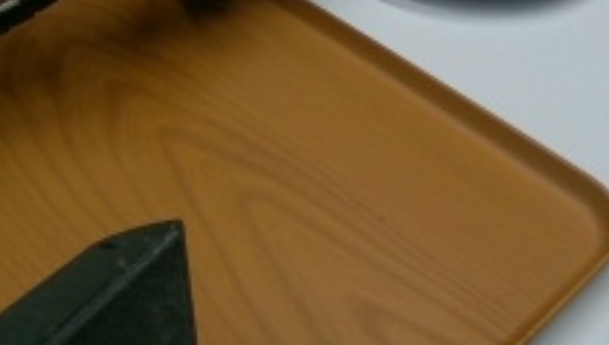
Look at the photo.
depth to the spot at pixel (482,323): 0.236 meters
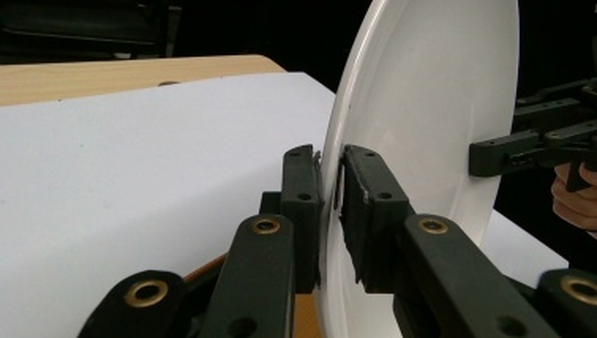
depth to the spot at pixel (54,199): 0.250 meters
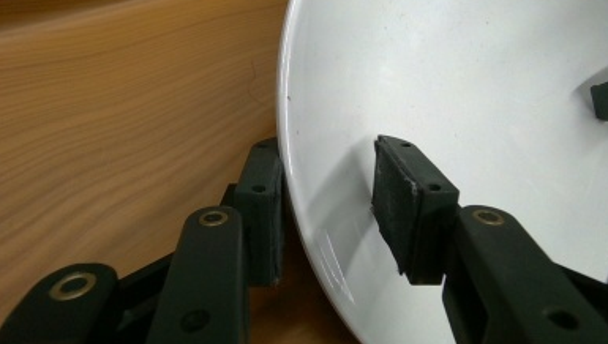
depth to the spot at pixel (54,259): 0.098 meters
